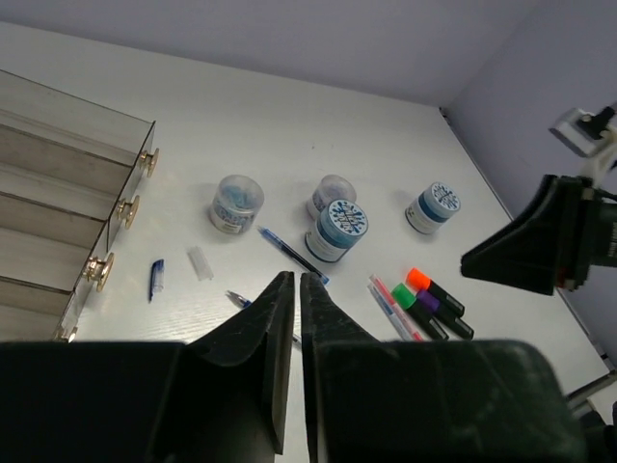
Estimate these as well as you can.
1. distance camera pixel [89, 237]
Roughly is fine.
About 39 cm from the camera.
2. In this picture, how far from the camera is pixel [223, 90]? Roughly is fine.
65 cm.
3. nearer the camera? pixel [107, 242] or pixel [565, 223]
It looks like pixel [565, 223] is nearer.
4. what depth is pixel [120, 173] at
Roughly is fine.
The camera is 42 cm from pixel [120, 173].
5. Is pixel [504, 97] located more distant from the camera compared to pixel [461, 326]?
Yep
